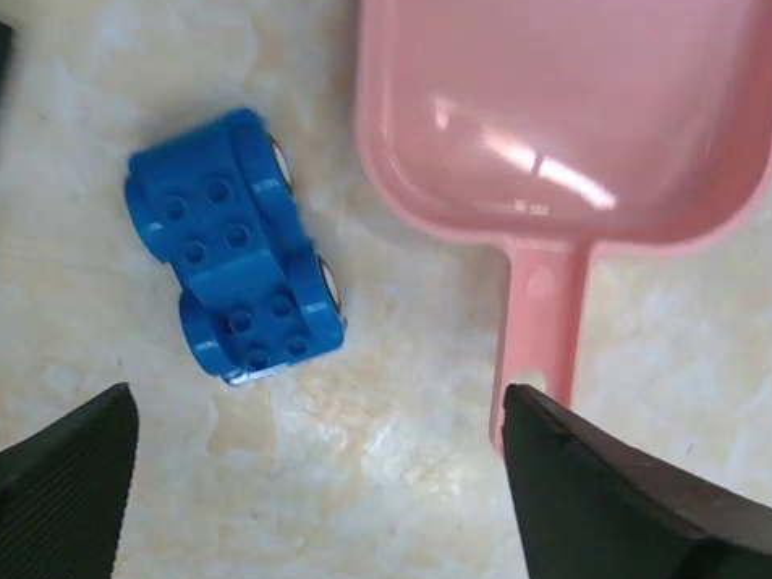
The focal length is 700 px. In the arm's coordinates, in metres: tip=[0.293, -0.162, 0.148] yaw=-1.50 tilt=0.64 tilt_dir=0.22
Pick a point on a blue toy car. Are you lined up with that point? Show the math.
Blue toy car: at (206, 191)
Going straight down, the gripper lands at: (358, 285)
Error right in the picture ≈ -0.049 m
Error up in the picture ≈ 0.039 m
Picture right, in the arm's axes = (cos(yaw), sin(yaw)) = (cos(-1.50), sin(-1.50)) = (0.071, -0.997)
Picture up, in the arm's axes = (-sin(yaw), cos(yaw)) = (0.997, 0.071)
Move = error right * picture right + error up * picture up = -0.049 * (0.071, -0.997) + 0.039 * (0.997, 0.071) = (0.035, 0.052) m
New position = tip + move = (0.293, -0.162) + (0.035, 0.052) = (0.328, -0.110) m
Length of the move = sqrt(0.035^2 + 0.052^2) = 0.063 m
Lined up (within 0.02 m)? 0.063 >= 0.02, so no
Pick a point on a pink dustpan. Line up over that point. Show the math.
Pink dustpan: at (578, 55)
Going straight down, the gripper lands at: (358, 285)
Error right in the picture ≈ 0.076 m
Error up in the picture ≈ 0.086 m
Picture right, in the arm's axes = (cos(yaw), sin(yaw)) = (cos(-1.50), sin(-1.50)) = (0.071, -0.997)
Picture up, in the arm's axes = (-sin(yaw), cos(yaw)) = (0.997, 0.071)
Move = error right * picture right + error up * picture up = 0.076 * (0.071, -0.997) + 0.086 * (0.997, 0.071) = (0.091, -0.070) m
New position = tip + move = (0.293, -0.162) + (0.091, -0.070) = (0.384, -0.232) m
Length of the move = sqrt(0.091^2 + (-0.070)^2) = 0.115 m
Already lined up (within 0.02 m)? 0.115 >= 0.02, so no
